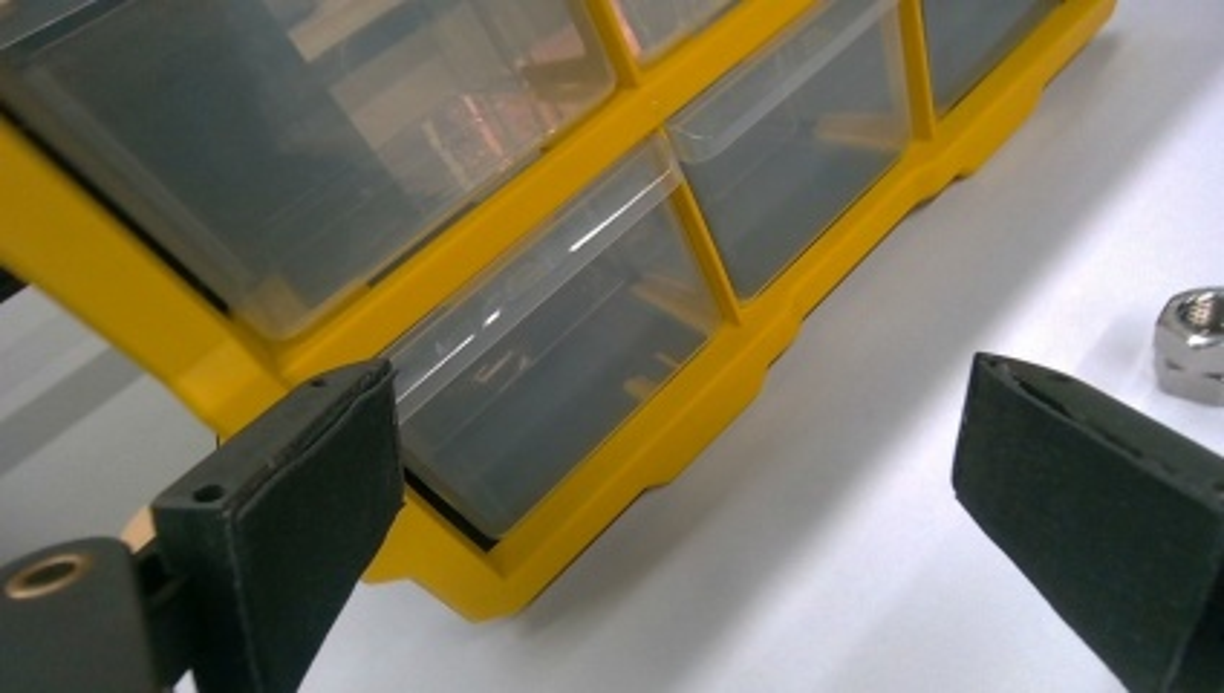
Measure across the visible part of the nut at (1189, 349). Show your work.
Real size ≈ 2.8 cm
Opposite edges: (1189, 293), (1189, 397)
Size in pixels = 397 - 293 = 104 px
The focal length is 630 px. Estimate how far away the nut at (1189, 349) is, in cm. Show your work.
Depth = focal length * real size / size in pixels = 630 * 2.8 / 104 = 17.0 cm
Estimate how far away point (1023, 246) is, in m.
0.23
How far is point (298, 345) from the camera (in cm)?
14.5
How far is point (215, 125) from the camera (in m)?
0.13
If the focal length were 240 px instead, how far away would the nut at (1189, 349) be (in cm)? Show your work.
Depth = focal length * real size / size in pixels = 240 * 2.8 / 104 = 6.5 cm
